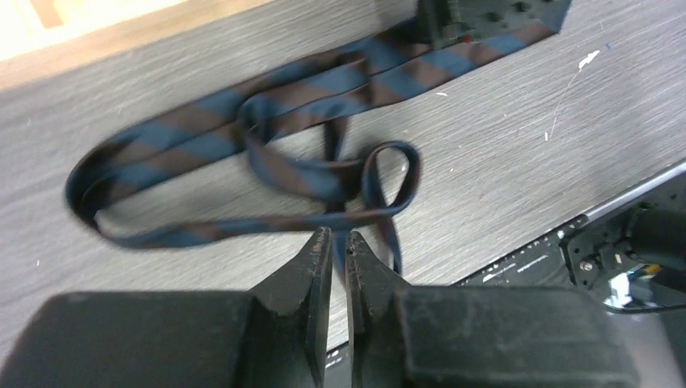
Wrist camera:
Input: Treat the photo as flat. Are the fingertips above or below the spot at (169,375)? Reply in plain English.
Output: In the photo, the fingertips are above the spot at (169,375).
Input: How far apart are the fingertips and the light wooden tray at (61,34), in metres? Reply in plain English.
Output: Looks like 0.205 m.
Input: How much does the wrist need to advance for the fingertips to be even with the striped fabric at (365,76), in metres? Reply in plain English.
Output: 0.175 m in the pointing direction.
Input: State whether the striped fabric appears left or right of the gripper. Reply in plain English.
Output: Right, no doubt.
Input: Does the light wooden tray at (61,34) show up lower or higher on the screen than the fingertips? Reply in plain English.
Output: In the shot, the light wooden tray at (61,34) appears higher than the fingertips.
